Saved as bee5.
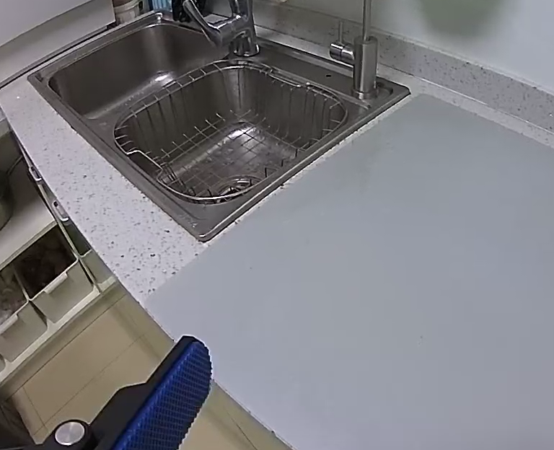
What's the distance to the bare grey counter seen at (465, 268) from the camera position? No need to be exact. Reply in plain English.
The depth of the bare grey counter seen at (465, 268) is 403 mm.
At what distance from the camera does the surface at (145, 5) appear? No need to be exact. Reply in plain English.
From where the picture was taken, the surface at (145, 5) is about 1064 mm away.
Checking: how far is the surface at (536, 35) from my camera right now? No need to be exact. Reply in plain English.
The surface at (536, 35) is at a depth of 485 mm.
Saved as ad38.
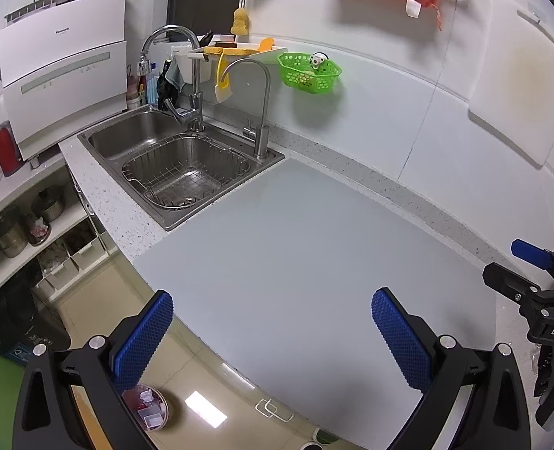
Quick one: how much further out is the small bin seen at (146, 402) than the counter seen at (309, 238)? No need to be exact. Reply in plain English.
From the viewpoint, the small bin seen at (146, 402) is farther than the counter seen at (309, 238) by approximately 233 mm.
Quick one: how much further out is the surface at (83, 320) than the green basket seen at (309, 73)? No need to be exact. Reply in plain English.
How much farther the surface at (83, 320) is than the green basket seen at (309, 73) from the camera: 470 mm.
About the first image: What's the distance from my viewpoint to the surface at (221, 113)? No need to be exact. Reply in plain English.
The estimated depth of the surface at (221, 113) from the camera is 813 mm.
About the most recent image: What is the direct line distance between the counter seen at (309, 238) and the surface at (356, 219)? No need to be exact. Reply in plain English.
The counter seen at (309, 238) and the surface at (356, 219) sit about 137 mm from each other.
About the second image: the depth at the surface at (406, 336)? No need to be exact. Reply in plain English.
The surface at (406, 336) appears at a camera distance of 73 mm.
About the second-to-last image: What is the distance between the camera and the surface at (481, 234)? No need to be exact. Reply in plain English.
Looking through the camera, the surface at (481, 234) is about 431 mm away.
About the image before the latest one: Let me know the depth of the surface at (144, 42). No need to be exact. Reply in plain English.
Looking through the camera, the surface at (144, 42) is about 1012 mm away.
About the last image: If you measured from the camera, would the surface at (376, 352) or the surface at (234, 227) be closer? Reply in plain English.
Of the surface at (376, 352) and the surface at (234, 227), the lower depth value goes to the surface at (376, 352).
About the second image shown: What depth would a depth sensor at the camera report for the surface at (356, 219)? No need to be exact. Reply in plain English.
The distance between the lens and the surface at (356, 219) is 522 mm.
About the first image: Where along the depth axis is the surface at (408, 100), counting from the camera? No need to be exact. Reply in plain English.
Seen from the camera, the surface at (408, 100) lies at a depth of 625 mm.
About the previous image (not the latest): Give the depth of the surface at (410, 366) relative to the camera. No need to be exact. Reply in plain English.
In camera coordinates, the surface at (410, 366) has a depth of 345 mm.
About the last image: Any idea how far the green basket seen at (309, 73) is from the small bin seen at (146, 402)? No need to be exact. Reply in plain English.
The small bin seen at (146, 402) lies at a distance from the green basket seen at (309, 73) of about 1287 mm.
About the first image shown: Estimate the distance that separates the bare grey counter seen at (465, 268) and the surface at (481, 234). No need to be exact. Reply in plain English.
The 3D distance between the bare grey counter seen at (465, 268) and the surface at (481, 234) comes to 54 mm.
